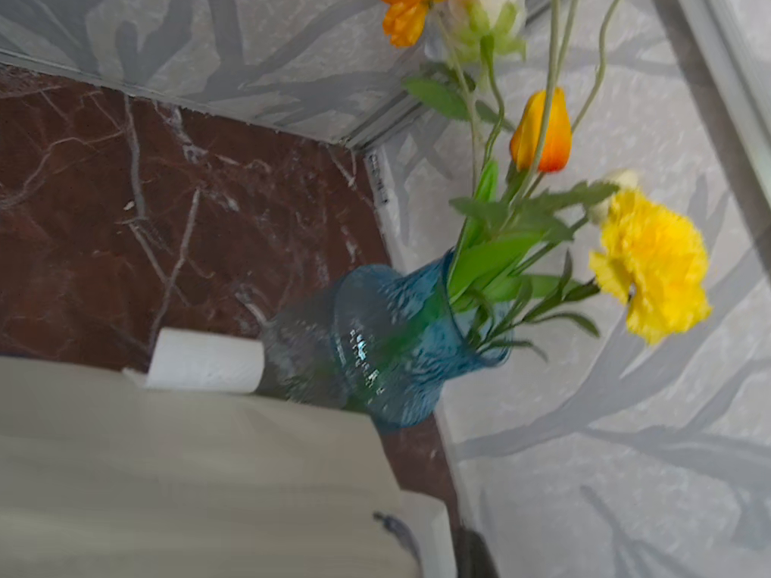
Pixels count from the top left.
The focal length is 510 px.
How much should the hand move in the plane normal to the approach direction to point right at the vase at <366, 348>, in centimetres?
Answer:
The alignment correction needed for the vase at <366, 348> in the gripper's frame is 5.1 cm left and 12.8 cm down.
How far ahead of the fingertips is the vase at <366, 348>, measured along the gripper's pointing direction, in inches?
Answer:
It's 9.5 in.
